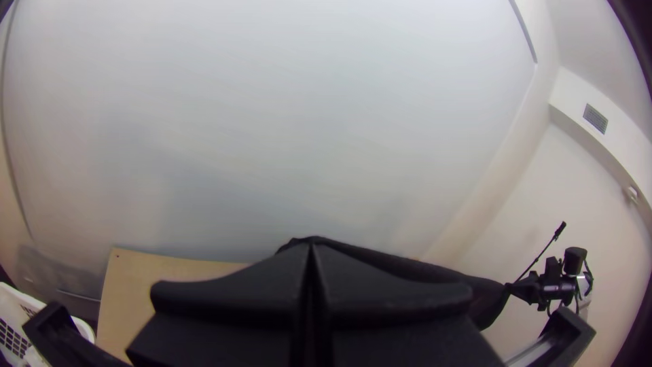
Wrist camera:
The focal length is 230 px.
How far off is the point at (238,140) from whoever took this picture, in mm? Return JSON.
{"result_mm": 470}
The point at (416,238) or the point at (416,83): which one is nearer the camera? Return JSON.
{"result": "point at (416,83)"}
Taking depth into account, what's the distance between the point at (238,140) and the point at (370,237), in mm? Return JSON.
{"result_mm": 629}
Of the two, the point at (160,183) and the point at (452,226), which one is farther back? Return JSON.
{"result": "point at (452,226)"}
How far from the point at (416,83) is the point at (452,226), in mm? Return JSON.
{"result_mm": 991}
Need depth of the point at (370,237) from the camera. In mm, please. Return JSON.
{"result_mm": 872}
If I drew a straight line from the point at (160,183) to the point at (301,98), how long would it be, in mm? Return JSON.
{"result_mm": 366}
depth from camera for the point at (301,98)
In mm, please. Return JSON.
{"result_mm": 465}
